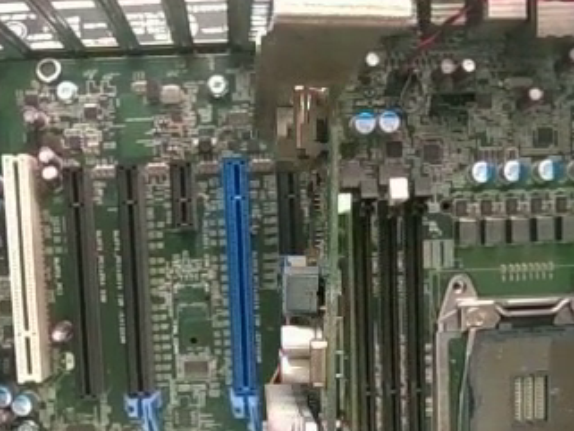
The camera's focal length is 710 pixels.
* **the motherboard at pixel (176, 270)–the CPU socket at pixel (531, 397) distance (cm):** 15.3
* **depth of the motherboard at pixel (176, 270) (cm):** 27.6
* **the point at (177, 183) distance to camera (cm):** 27.6
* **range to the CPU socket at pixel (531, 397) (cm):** 28.4
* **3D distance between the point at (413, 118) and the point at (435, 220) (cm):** 4.1
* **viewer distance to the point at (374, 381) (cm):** 27.9
